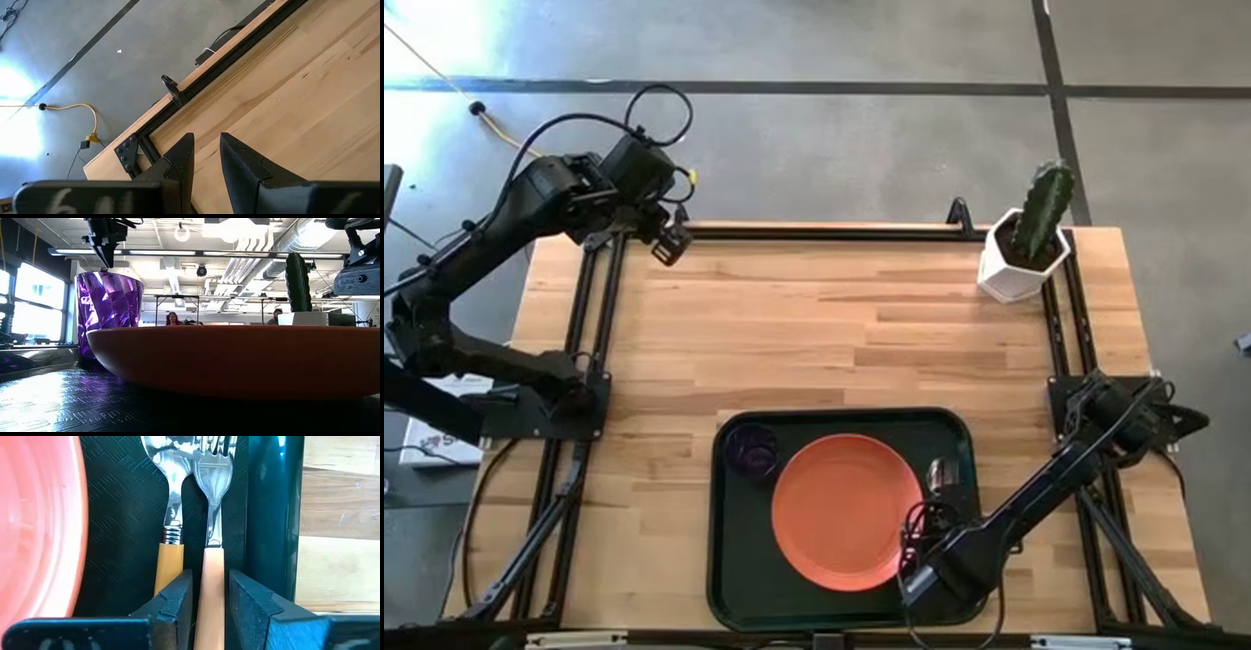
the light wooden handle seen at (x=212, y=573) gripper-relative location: 1 millimeter to the left, 5 millimeters up and 6 millimeters back
